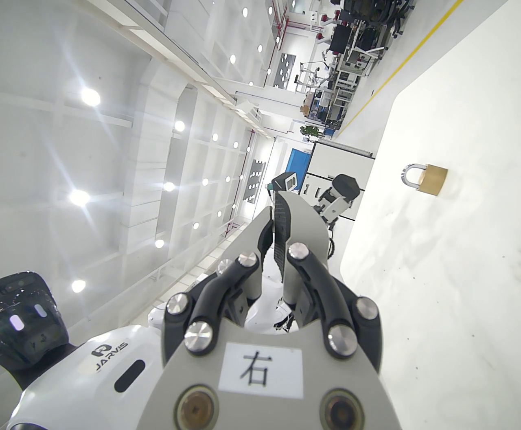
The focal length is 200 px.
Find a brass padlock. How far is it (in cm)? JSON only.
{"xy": [433, 176], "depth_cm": 28.7}
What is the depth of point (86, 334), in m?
3.101
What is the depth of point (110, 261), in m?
3.305
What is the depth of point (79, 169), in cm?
256.3
